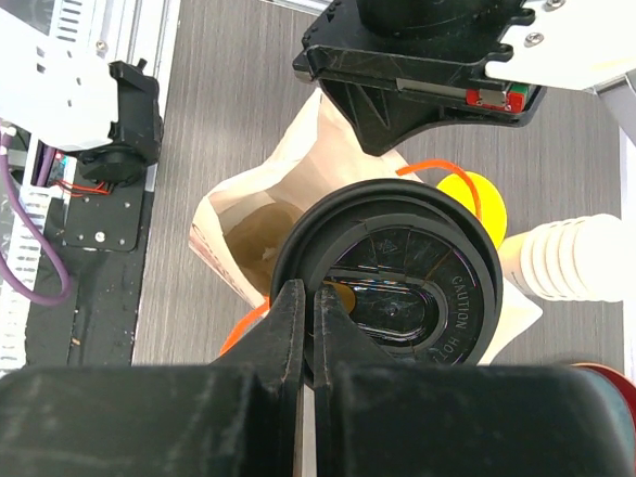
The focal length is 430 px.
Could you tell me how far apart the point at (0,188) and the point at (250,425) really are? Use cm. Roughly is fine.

50 centimeters

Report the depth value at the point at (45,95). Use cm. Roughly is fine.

27 centimeters

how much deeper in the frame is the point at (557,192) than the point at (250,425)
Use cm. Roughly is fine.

60 centimeters

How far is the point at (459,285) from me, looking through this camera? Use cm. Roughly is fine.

15 centimeters

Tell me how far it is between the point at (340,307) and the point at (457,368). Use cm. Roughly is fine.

8 centimeters

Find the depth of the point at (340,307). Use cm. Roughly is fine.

11 centimeters

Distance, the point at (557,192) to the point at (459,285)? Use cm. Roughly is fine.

59 centimeters

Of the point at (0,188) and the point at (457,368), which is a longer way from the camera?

the point at (0,188)

